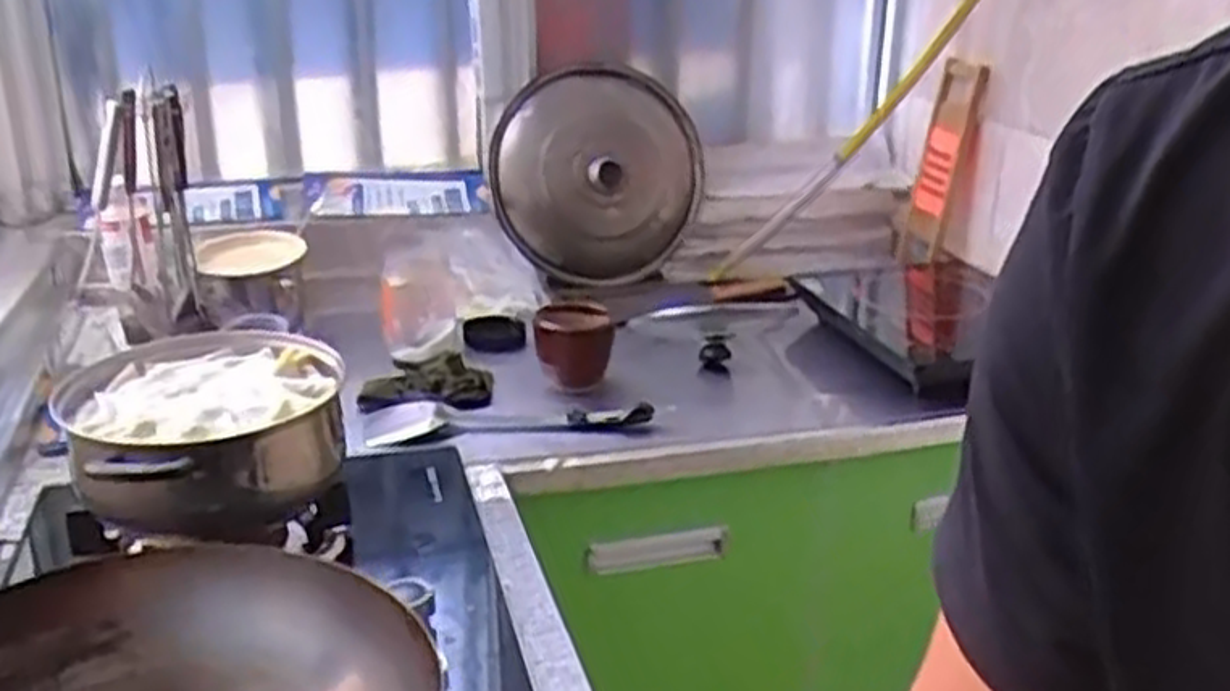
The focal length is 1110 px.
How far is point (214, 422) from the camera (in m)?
0.915
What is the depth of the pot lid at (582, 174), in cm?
167.5
